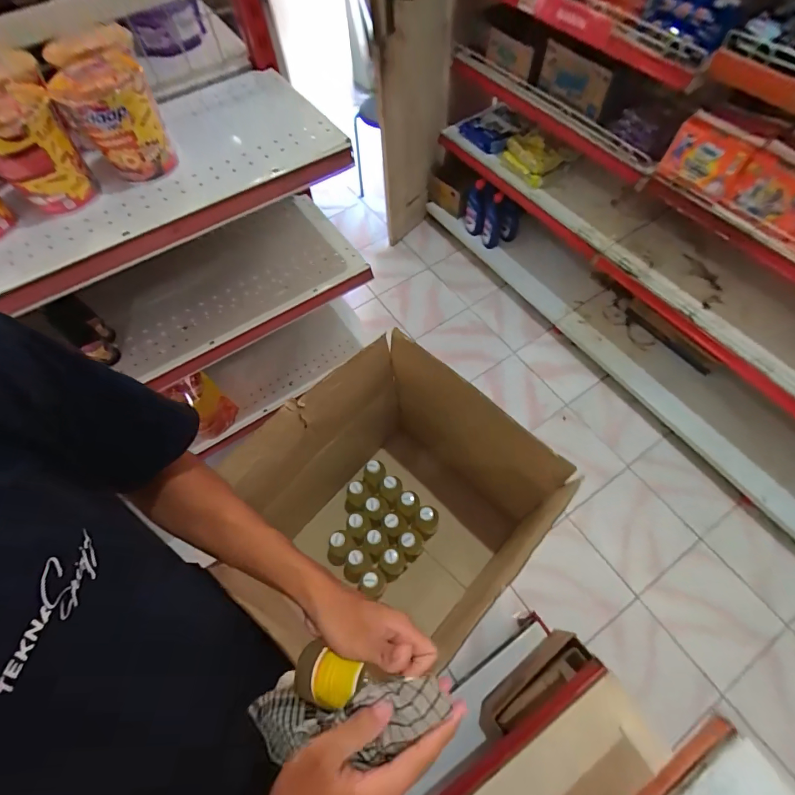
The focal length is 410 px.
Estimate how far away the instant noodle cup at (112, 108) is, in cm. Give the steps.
Edge pixels: (86, 60), (136, 181)
Physical span ≈ 16.9 cm
Span in the image = √((136 − 86)² + (181 − 60)²) = 131 px
Depth = focal length × physical span / span in the image = 410 × 16.9 / 131 = 52.9 cm
